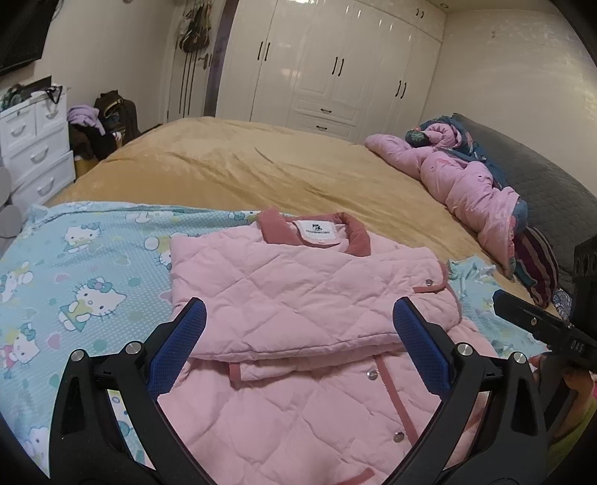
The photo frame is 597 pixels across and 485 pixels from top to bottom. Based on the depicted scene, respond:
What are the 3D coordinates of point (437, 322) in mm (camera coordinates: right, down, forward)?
(210, 128, 281)

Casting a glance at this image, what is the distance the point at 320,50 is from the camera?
1.765 m

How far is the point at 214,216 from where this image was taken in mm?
436

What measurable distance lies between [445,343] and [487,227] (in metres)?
0.899

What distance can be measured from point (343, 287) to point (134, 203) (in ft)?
1.532

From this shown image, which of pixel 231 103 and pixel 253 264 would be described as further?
pixel 231 103

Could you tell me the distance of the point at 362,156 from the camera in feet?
4.204

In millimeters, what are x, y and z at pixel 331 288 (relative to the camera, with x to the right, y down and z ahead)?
(45, 68, 298)

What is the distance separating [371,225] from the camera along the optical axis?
59.4cm

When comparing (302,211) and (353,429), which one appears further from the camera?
(302,211)

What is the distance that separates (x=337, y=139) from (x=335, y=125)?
99.8 centimetres

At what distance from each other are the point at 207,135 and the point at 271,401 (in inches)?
43.76

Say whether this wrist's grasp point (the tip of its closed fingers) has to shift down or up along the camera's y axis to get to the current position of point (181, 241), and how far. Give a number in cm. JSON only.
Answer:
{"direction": "up", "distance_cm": 2.9}

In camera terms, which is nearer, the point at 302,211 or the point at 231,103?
the point at 302,211

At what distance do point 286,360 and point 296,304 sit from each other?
6.8 cm

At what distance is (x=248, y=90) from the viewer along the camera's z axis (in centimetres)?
198.8

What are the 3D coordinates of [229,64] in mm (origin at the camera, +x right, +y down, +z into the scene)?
(-697, -1765, 1775)

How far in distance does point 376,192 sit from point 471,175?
480 millimetres

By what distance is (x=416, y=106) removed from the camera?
216.2 cm

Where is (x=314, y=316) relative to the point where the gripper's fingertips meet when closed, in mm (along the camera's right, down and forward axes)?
(19, 56, 119)

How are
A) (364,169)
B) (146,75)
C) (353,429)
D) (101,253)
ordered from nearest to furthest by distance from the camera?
(353,429)
(101,253)
(364,169)
(146,75)

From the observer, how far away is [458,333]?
315mm

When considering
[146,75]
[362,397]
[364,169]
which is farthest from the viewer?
[146,75]

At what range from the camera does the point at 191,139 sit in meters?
0.883

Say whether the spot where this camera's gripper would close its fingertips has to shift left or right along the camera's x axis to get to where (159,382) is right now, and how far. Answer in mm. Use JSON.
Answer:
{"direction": "left", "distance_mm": 49}

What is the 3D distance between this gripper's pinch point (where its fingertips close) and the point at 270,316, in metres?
0.127

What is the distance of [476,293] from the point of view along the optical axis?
0.460m
